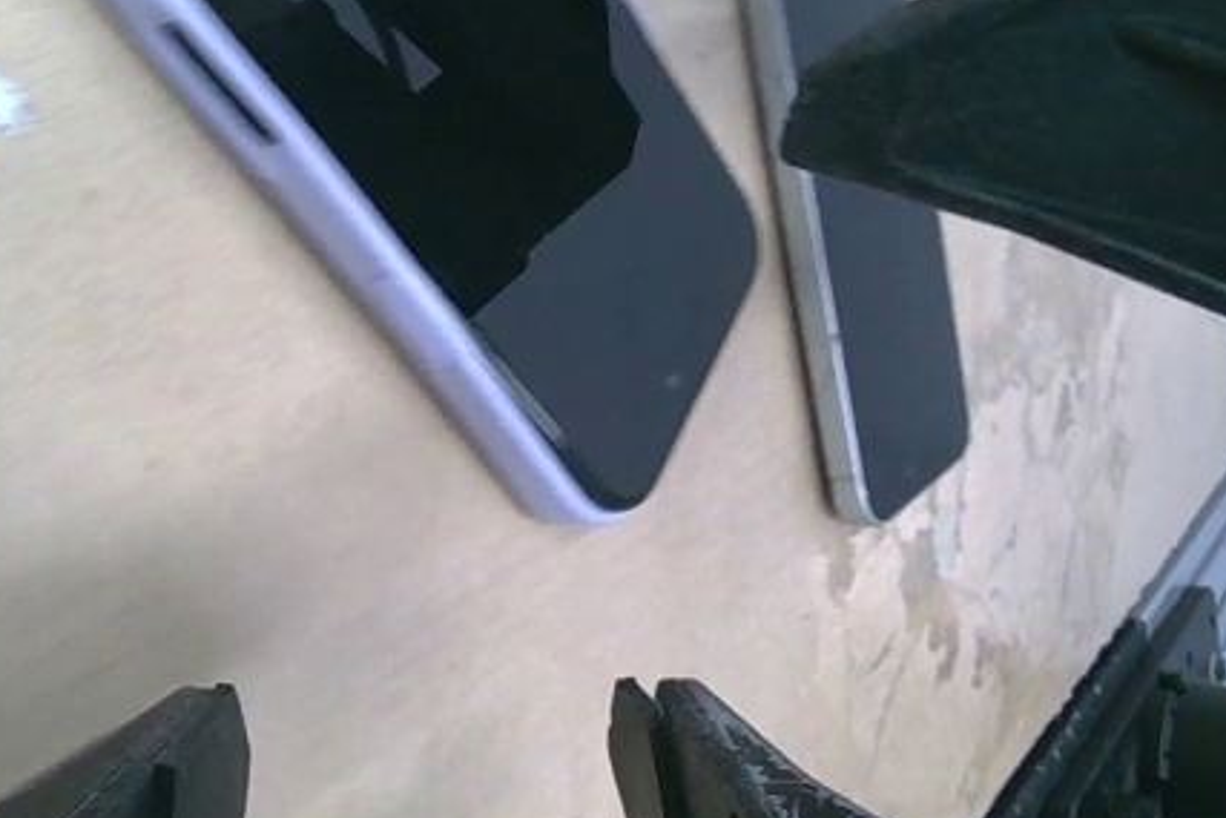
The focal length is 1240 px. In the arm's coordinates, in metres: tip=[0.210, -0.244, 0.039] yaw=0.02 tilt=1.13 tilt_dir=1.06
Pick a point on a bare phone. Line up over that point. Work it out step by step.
Bare phone: at (865, 239)
Spot straight below the gripper: (275, 692)
Gap right in the image ~ 0.155 m
Gap up in the image ~ 0.094 m
Image right, in the arm's axes = (cos(yaw), sin(yaw)) = (cos(0.02), sin(0.02)) = (1.000, 0.020)
Image up, in the arm's axes = (-sin(yaw), cos(yaw)) = (-0.020, 1.000)
Move = gap right * image right + gap up * image up = 0.155 * (1.000, 0.020) + 0.094 * (-0.020, 1.000) = (0.153, 0.097) m
Target = tip + move = (0.210, -0.244) + (0.153, 0.097) = (0.363, -0.147) m
Distance to move = sqrt(0.153**2 + 0.097**2) = 0.181 m
Lined up to begin with (within 0.02 m)? 0.181 >= 0.02, so no
